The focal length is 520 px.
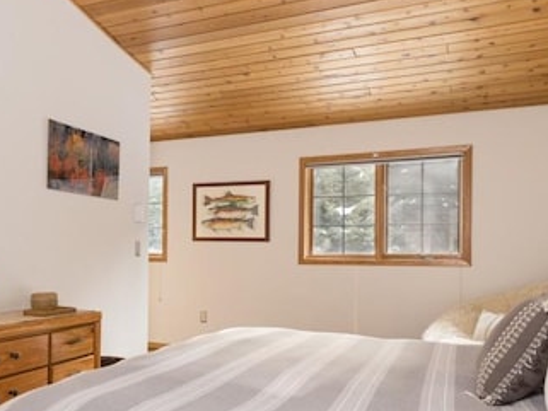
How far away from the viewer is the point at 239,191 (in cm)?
539

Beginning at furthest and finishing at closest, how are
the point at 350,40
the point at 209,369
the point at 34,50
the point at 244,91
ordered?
the point at 244,91 → the point at 350,40 → the point at 34,50 → the point at 209,369

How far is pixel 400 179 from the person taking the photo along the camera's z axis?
501 centimetres

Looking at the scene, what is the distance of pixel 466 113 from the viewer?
191 inches

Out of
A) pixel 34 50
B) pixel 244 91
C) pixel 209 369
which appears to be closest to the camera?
pixel 209 369

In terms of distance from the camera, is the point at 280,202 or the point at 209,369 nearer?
the point at 209,369

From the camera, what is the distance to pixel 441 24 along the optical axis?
354 cm

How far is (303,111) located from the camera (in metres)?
4.91

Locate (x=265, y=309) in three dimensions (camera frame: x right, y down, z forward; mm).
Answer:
(-102, 1056, 5212)

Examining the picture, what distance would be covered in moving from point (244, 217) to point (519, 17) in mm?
2832

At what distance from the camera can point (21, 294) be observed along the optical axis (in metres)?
2.94

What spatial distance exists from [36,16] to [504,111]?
3723 mm

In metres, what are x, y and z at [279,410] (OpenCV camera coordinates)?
(0.01, 0.50, 1.23)

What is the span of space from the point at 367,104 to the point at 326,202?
38.6 inches

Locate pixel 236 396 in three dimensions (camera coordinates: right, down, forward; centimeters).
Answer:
(-10, 50, 133)

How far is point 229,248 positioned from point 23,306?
2.65 meters

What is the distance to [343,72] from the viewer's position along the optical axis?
416 centimetres

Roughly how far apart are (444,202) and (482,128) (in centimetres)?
67

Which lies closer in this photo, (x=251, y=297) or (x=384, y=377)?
(x=384, y=377)

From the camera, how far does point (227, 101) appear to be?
4697 mm

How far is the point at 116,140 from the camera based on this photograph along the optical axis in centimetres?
386

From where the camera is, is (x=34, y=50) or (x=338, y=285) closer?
(x=34, y=50)

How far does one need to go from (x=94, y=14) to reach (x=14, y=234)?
1596 mm
